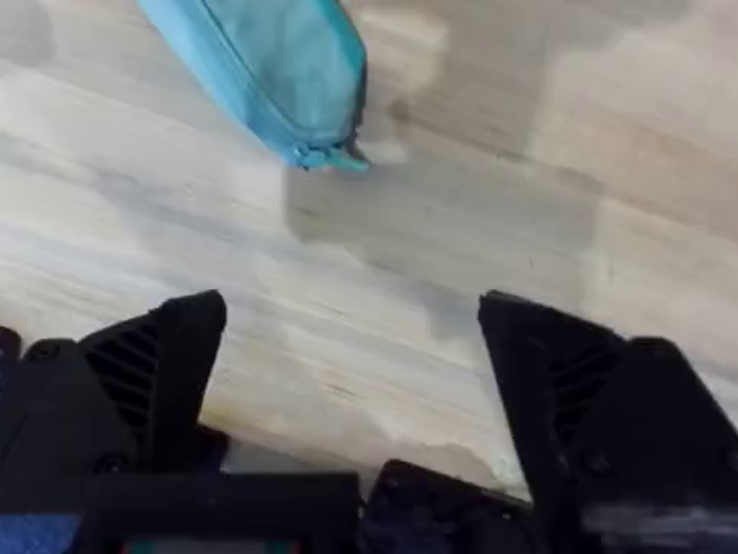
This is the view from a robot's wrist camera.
- Is the bag at pixel 274,62 in excess of 14 cm from the lens?
- yep
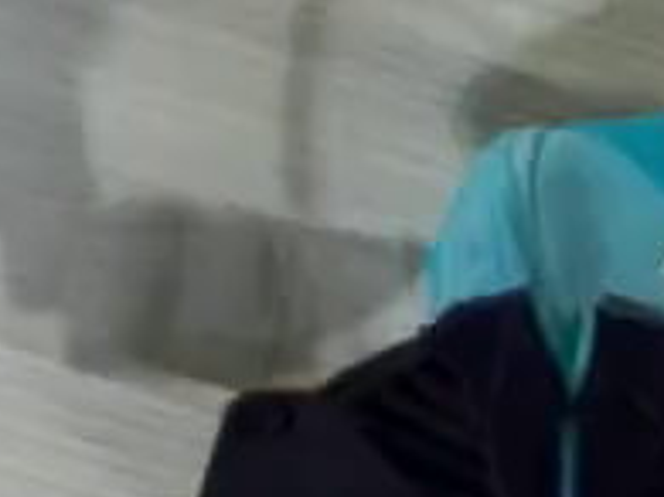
- Is the surface at 580,117 in excess of 58 cm from the lens?
- nope
